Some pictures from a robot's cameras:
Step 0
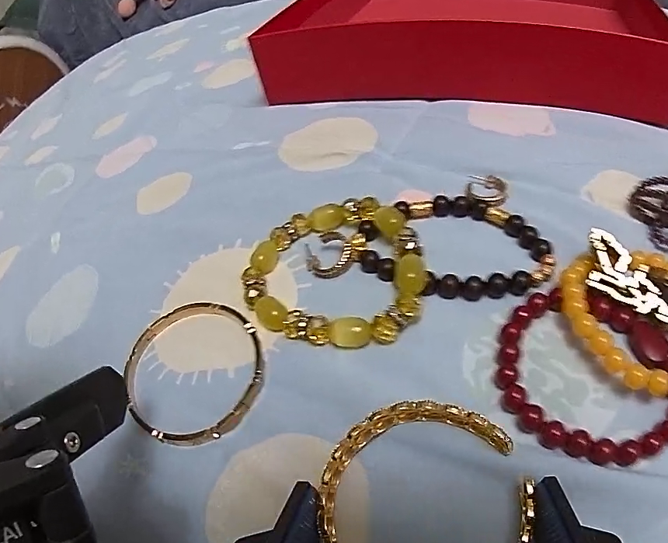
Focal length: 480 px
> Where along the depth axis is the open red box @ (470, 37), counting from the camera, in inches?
9 inches from the camera.
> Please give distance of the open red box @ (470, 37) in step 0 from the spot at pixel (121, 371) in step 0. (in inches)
roughly 9 inches
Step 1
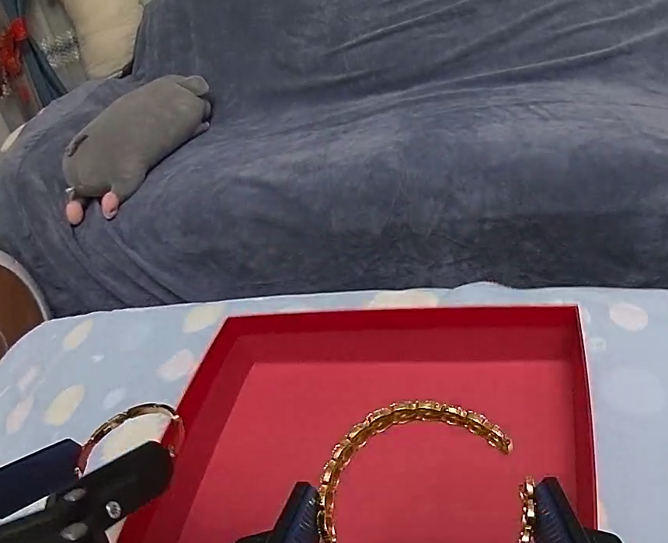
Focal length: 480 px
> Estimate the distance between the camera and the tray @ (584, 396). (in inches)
8 inches, roughly.
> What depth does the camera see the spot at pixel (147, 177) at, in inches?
That's 42 inches.
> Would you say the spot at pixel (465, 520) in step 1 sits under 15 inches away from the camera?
Yes.
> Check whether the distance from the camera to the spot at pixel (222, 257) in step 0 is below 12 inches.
Yes.
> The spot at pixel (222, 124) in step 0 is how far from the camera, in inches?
Close to 12 inches.
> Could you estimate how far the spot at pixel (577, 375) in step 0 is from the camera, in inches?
The camera is 5 inches from the spot at pixel (577, 375) in step 0.
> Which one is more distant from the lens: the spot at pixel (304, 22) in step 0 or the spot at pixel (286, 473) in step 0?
The spot at pixel (304, 22) in step 0 is further.
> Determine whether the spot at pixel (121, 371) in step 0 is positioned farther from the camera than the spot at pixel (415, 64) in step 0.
No.
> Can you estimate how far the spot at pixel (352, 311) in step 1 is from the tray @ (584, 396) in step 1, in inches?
Close to 6 inches.
